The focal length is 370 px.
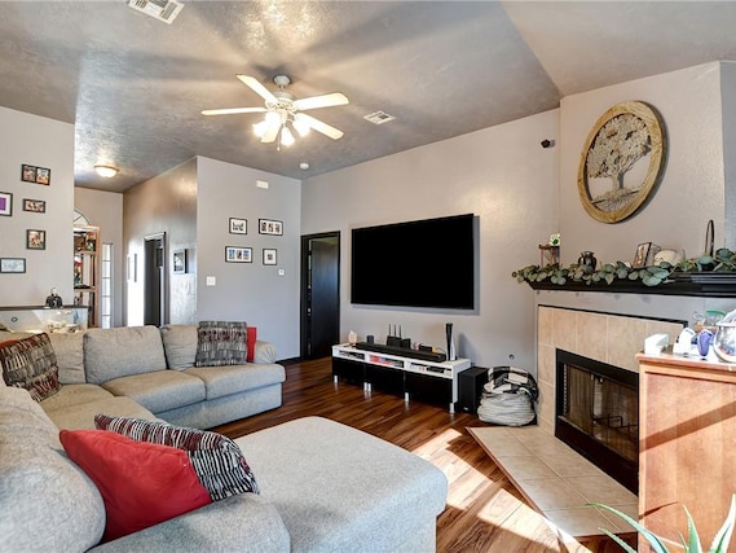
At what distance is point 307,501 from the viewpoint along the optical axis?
1.28m

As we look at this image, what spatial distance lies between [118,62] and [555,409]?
161 inches

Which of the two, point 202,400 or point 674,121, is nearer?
point 674,121

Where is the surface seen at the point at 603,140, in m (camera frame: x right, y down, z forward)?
(1.69, -0.98, 2.68)

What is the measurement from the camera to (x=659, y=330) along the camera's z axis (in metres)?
2.07

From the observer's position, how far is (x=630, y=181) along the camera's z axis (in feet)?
8.22

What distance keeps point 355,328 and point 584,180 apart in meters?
3.18

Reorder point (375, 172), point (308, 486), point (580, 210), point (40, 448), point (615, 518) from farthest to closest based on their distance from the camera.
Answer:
1. point (375, 172)
2. point (580, 210)
3. point (615, 518)
4. point (308, 486)
5. point (40, 448)

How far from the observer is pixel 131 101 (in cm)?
322

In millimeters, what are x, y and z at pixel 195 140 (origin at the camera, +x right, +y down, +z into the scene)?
(-1904, -1503, 4143)

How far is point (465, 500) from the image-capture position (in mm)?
2099

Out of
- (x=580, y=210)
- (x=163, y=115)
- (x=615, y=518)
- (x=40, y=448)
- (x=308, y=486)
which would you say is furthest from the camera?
(x=163, y=115)

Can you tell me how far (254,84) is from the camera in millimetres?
2324

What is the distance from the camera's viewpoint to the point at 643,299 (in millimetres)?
2187

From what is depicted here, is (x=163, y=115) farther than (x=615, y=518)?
Yes

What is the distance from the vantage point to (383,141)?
4.17 metres

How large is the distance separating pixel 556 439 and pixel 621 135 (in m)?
2.25

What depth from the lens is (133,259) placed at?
253 inches

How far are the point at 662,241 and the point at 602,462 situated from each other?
1.45 m

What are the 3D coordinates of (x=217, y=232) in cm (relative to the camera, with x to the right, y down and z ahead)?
(-194, -57, 484)

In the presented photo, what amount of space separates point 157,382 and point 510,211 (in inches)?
134

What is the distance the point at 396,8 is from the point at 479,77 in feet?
3.28

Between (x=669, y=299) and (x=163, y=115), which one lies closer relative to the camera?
(x=669, y=299)
